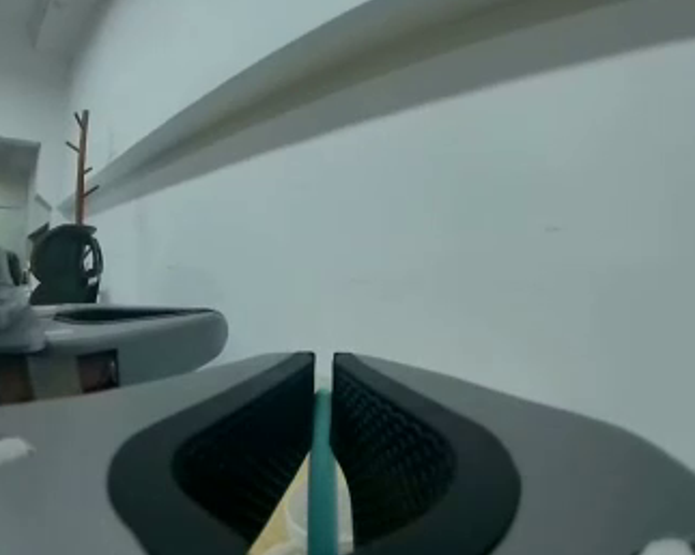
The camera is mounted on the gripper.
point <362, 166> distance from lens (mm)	632
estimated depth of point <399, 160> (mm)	585
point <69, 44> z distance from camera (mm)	2017
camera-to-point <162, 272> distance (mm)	1217
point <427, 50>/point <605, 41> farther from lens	point <427, 50>
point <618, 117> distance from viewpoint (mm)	368
